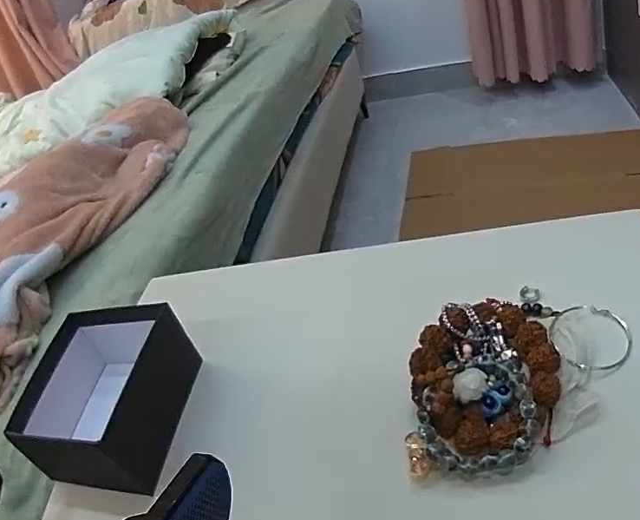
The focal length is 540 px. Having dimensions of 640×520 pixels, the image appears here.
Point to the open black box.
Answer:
[107,400]

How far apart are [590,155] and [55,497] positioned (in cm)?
130.0

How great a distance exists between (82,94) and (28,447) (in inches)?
32.49

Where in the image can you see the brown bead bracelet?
(472, 361)

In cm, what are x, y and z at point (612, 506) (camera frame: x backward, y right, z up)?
(-20.4, 13.4, -11.6)

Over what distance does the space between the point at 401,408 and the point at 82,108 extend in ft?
2.892

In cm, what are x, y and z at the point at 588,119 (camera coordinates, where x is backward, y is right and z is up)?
(-134.2, 73.7, 41.7)

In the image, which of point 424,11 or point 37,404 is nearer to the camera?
point 37,404

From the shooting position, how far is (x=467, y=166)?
4.329 ft

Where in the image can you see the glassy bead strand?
(480, 458)

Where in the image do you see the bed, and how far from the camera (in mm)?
(220,166), 710 mm

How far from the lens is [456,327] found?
0.294 m

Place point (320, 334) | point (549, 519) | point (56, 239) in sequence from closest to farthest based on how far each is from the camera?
point (549, 519), point (320, 334), point (56, 239)

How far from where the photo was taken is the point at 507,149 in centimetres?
132.7

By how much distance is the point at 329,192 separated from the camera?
1.161 metres

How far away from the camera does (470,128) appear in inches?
58.28

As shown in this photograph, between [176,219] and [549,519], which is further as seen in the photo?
[176,219]

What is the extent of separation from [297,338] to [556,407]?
18.3cm

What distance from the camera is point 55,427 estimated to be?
349 mm

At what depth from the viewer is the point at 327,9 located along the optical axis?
1.337 metres

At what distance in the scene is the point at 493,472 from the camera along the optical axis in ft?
0.802
